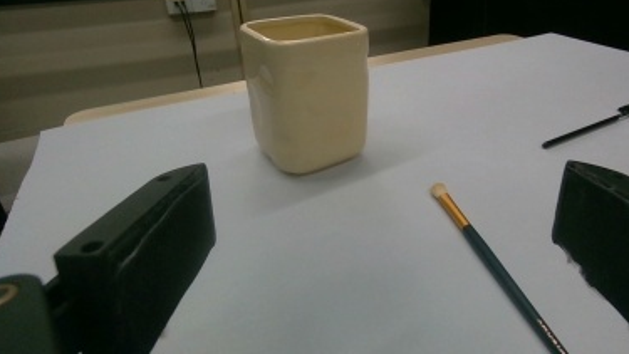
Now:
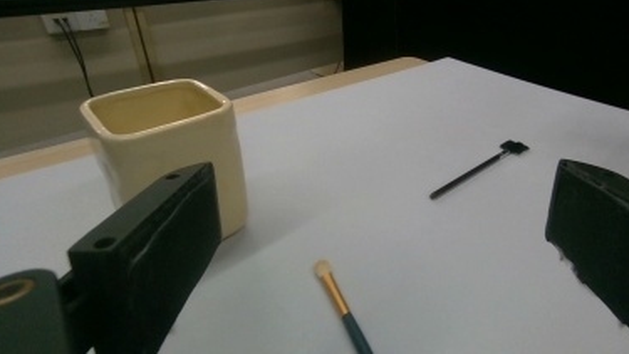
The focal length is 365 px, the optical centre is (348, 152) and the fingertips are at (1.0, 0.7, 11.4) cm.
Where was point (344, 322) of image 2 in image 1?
[464, 232]
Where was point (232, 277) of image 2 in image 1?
[351, 191]
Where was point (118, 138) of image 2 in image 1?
[278, 43]
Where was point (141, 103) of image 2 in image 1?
[287, 29]
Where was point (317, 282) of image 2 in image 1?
[435, 201]
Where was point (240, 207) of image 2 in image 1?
[361, 133]
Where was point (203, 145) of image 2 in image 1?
[342, 64]
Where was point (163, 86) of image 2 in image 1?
[301, 19]
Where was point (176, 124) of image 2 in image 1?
[325, 38]
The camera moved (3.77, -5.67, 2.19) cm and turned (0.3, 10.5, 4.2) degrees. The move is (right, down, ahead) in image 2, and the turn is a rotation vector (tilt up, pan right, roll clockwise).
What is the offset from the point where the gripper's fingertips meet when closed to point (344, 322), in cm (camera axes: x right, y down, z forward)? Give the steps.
Same point in image 1: (464, 232)
Lens distortion: small
With the camera's turn undone = (464, 232) rotated by (-0.3, -10.5, -4.2) degrees = (399, 225)
Parallax in y = 225 - 322 = -97 px
Pixels from centre = 225 - 152 = 73 px
Depth = (focal length × move down - pixels from centre × move ahead) / parallax = (365 × (-5.67) - 73 × 2.19) / (-97) = (-2069.55 - 159.87) / (-97) = -2229.42 / (-97) = 23.0 cm
Right of the camera = (x - centre x) × depth / focal length = (344 - 348) × 23.0 / 365 = -0.3 cm
Down from the camera = (y - centre y) × depth / focal length = (322 - 152) × 23.0 / 365 = 10.7 cm
From the fingertips = (right, down, depth) - fingertips = (-0.3, 10.7, 23.0) - (1.0, 0.7, 11.4) = (-1.3, 10.0, 11.6) cm
If I closed now, would that point be between the fingertips? no
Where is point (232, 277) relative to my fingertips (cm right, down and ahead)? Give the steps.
Same point in image 1: (351, 191)
Lens distortion: small
With the camera's turn undone = (351, 191) rotated by (-0.3, -10.5, -4.2) degrees = (286, 196)
Parallax in y = 196 - 277 = -81 px
Pixels from centre = 196 - 152 = 44 px
Depth = (focal length × move down - pixels from centre × move ahead) / parallax = (365 × (-5.67) - 44 × 2.19) / (-81) = (-2069.55 - 96.36) / (-81) = -2165.91 / (-81) = 26.7 cm
Right of the camera = (x - centre x) × depth / focal length = (232 - 348) × 26.7 / 365 = -8.5 cm
Down from the camera = (y - centre y) × depth / focal length = (277 - 152) × 26.7 / 365 = 9.1 cm
From the fingertips = (right, down, depth) - fingertips = (-8.5, 9.1, 26.7) - (1.0, 0.7, 11.4) = (-9.5, 8.4, 15.3) cm
If I closed now, would that point be between the fingertips? no
